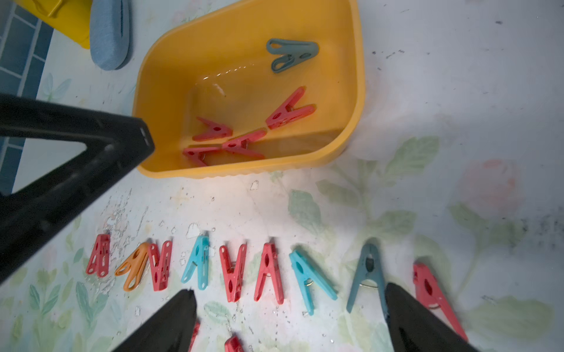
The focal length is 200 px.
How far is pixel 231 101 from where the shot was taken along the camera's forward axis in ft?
0.881

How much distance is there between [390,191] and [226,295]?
19.7cm

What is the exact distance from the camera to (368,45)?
0.736 ft

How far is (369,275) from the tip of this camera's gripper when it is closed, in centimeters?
11.1

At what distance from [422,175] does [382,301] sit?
0.112 m

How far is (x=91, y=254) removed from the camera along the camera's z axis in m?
0.291

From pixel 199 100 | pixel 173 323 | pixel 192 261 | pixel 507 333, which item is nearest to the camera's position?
pixel 173 323

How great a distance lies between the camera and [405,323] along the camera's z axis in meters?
0.077

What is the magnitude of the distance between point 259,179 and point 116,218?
245mm

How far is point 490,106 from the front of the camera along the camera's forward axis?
0.179 meters

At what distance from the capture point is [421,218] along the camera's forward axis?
18.1cm

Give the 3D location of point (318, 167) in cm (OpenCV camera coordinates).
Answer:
(3.8, -1.6, 21.9)

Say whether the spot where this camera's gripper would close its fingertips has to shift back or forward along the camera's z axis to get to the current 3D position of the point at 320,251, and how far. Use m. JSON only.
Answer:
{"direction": "forward", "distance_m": 0.108}

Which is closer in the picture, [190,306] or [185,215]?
[190,306]

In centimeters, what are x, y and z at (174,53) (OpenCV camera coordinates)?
(-13.8, -15.1, 24.8)

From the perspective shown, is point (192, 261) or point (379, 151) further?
point (192, 261)

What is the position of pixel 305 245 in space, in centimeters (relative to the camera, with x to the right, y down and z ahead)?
(2.2, 6.2, 20.9)

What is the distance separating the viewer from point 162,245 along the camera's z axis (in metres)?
0.251

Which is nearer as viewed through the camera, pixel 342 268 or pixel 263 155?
pixel 342 268

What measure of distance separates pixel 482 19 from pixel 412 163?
0.489 feet

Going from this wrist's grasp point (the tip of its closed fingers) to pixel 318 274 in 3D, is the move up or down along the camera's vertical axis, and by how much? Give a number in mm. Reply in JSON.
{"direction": "down", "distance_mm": 34}

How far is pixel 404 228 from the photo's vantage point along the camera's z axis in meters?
0.184

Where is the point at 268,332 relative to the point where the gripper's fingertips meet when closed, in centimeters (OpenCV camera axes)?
(-1.7, 9.5, 11.1)

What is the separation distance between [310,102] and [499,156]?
18.0 centimetres

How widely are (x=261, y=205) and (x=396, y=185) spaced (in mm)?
142

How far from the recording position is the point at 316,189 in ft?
0.707

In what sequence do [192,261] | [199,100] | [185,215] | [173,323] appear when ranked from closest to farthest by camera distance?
[173,323], [192,261], [185,215], [199,100]
